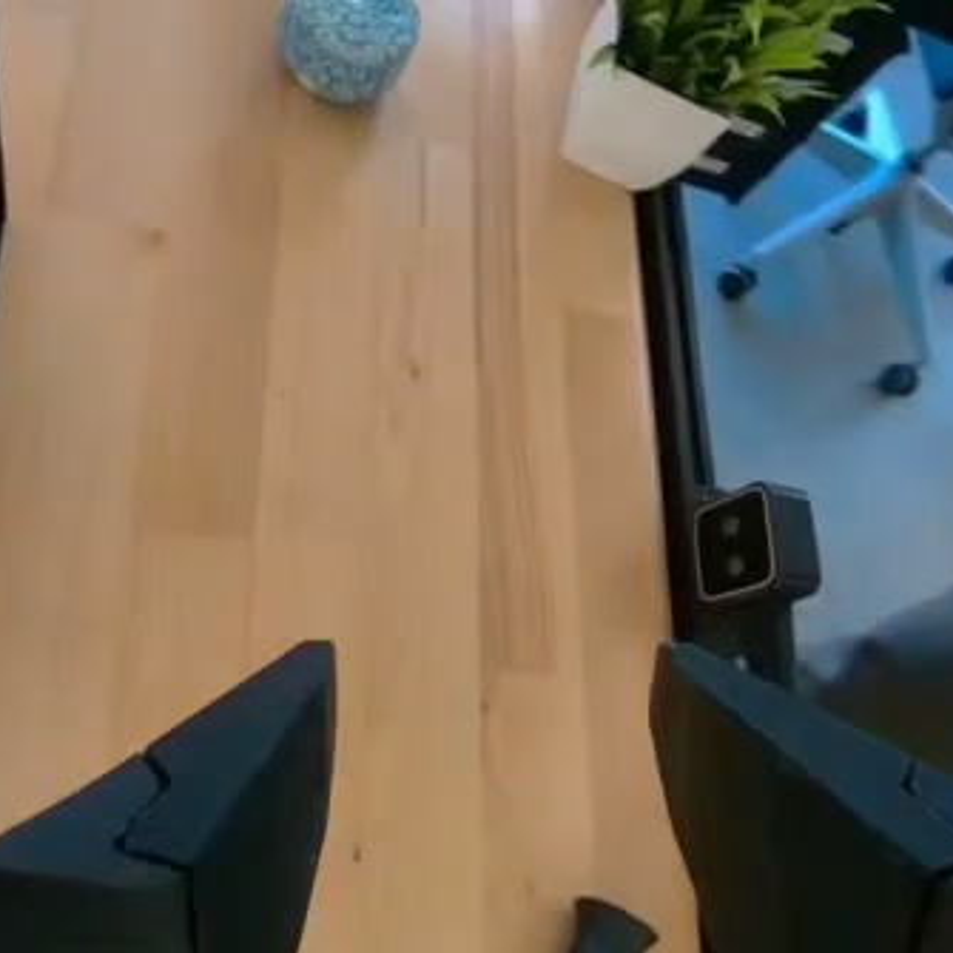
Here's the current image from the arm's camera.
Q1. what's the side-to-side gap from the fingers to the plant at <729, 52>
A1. From here, 0.125 m right.

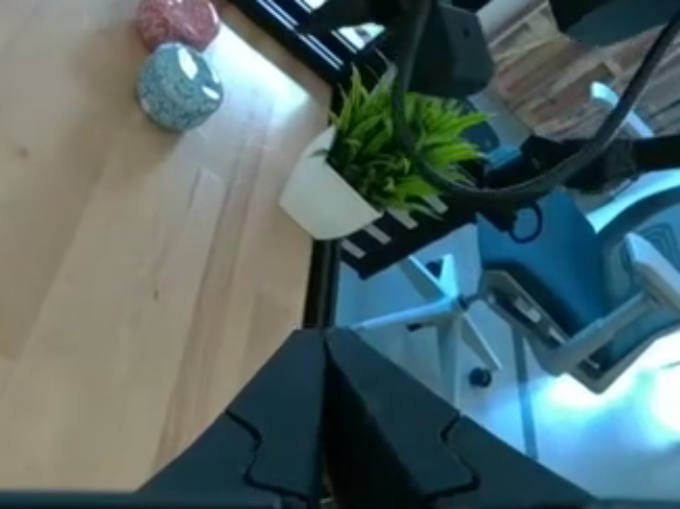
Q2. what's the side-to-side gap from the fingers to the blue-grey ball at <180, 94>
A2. From here, 0.065 m left.

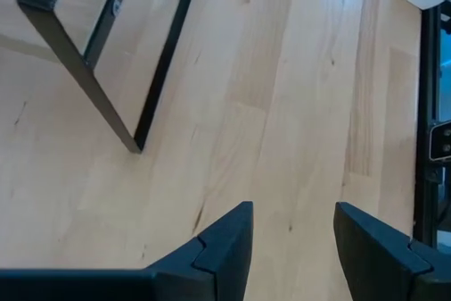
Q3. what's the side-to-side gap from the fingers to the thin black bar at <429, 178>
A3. From here, 0.178 m right.

